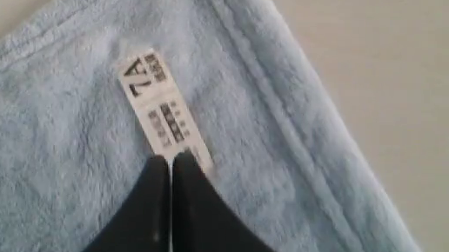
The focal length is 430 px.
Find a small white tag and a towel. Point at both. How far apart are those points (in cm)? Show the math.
Small white tag: pixel (150, 87), depth ≈ 17.0 cm
Towel: pixel (18, 155), depth ≈ 17.6 cm
Difference in the image plane ≈ 6.1 cm
Depth difference = 17.6 - 17.0 = 0.6 cm
Distance = sqrt(difference in the image plane^2 + depth difference^2) = sqrt(6.1^2 + 0.6^2) = 6.1 cm
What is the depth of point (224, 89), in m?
0.164
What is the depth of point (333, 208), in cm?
14.6
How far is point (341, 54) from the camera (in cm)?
15.7
